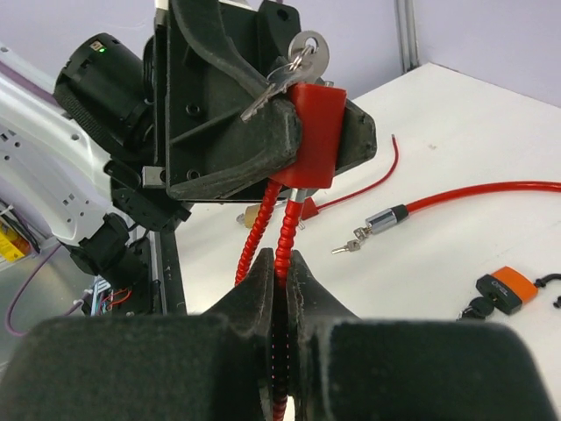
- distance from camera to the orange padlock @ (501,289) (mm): 366
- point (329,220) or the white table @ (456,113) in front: point (329,220)
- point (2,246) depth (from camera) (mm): 760
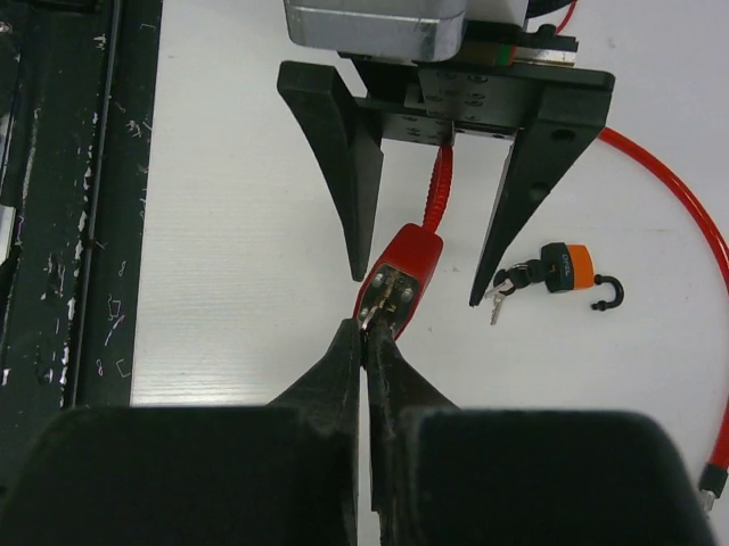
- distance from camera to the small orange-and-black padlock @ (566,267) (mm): 404
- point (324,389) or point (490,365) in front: point (324,389)
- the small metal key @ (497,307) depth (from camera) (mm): 404
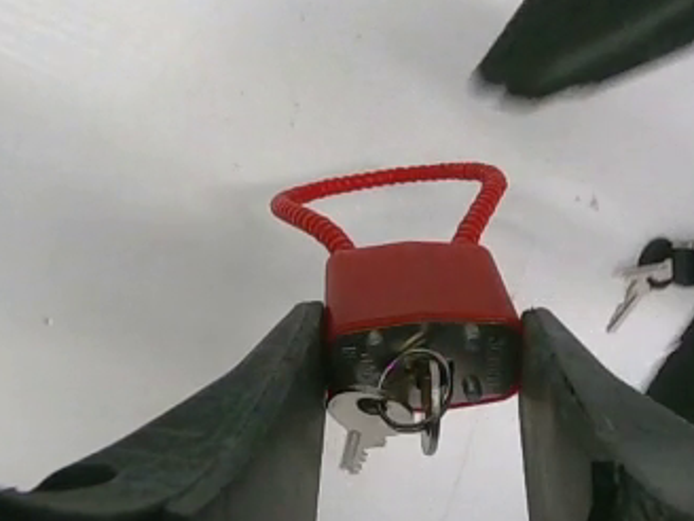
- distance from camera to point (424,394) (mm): 134
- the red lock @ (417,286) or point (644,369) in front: red lock @ (417,286)
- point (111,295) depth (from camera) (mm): 275
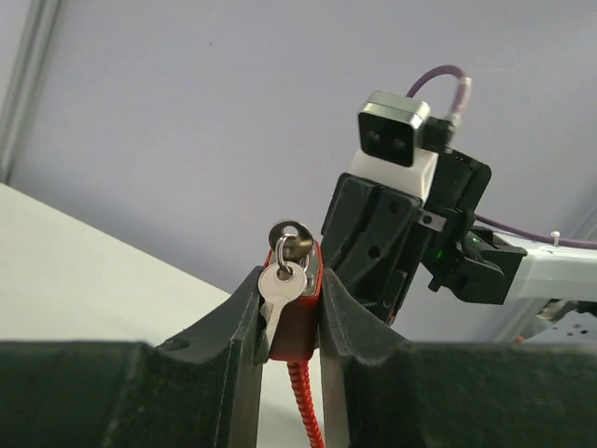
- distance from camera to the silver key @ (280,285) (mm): 115
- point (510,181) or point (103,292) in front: point (103,292)
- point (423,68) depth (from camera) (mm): 604
